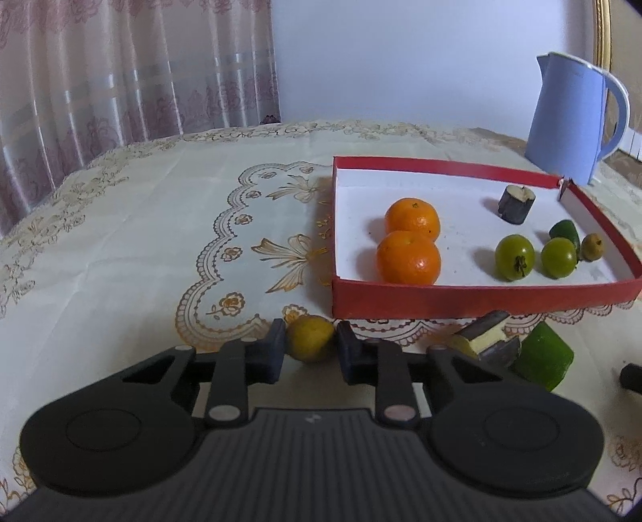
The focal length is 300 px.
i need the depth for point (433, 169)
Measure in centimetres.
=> 29.8 cm from the camera.
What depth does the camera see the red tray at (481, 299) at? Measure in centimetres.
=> The red tray at (481, 299) sits about 15.6 cm away.
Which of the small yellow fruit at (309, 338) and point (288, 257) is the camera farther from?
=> Point (288, 257) lies farther out.
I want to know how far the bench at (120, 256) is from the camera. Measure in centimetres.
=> It's 23.2 cm away.
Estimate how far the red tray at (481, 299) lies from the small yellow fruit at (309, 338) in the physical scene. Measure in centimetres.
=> Roughly 10.5 cm.
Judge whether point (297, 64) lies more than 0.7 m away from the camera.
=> Yes
